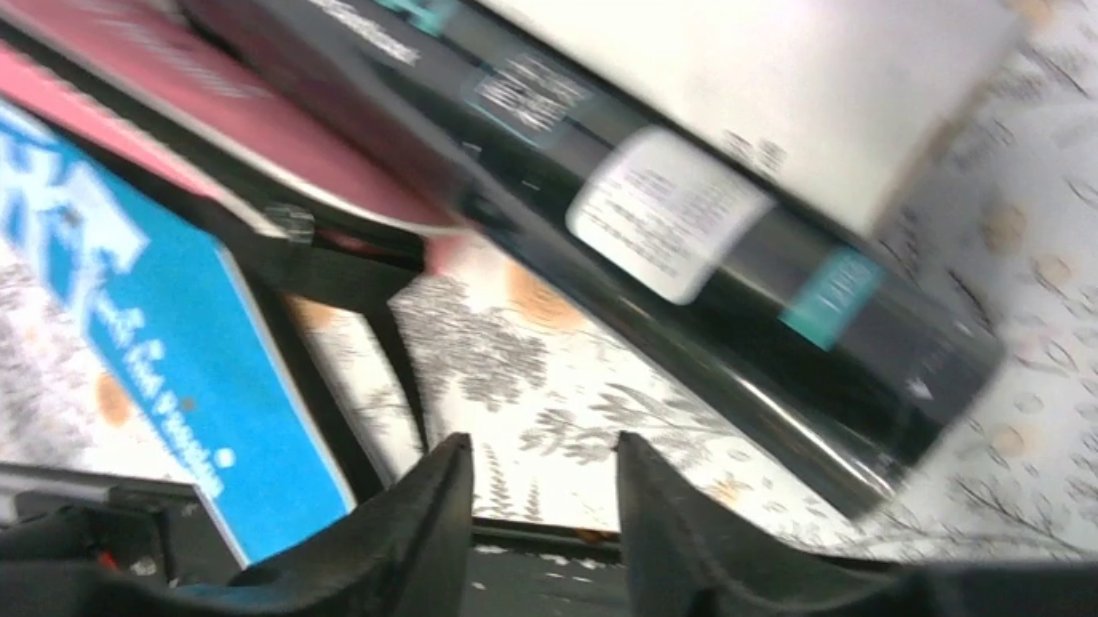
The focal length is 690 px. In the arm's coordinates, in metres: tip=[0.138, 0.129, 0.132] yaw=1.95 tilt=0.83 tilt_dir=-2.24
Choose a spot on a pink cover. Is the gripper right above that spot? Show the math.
Pink cover: at (179, 64)
Going straight down, the gripper lands at: (664, 384)
Gap right in the image ≈ -0.168 m
Gap up in the image ≈ 0.107 m
Image right, in the arm's axes = (cos(yaw), sin(yaw)) = (cos(1.95), sin(1.95)) = (-0.370, 0.929)
Image up, in the arm's axes = (-sin(yaw), cos(yaw)) = (-0.929, -0.370)
Move = gap right * image right + gap up * image up = -0.168 * (-0.370, 0.929) + 0.107 * (-0.929, -0.370) = (-0.037, -0.196) m
Target = tip + move = (0.138, 0.129) + (-0.037, -0.196) = (0.101, -0.067) m
Length of the move = sqrt((-0.037)^2 + (-0.196)^2) = 0.199 m
Lined up (within 0.02 m)? 0.199 >= 0.02, so no
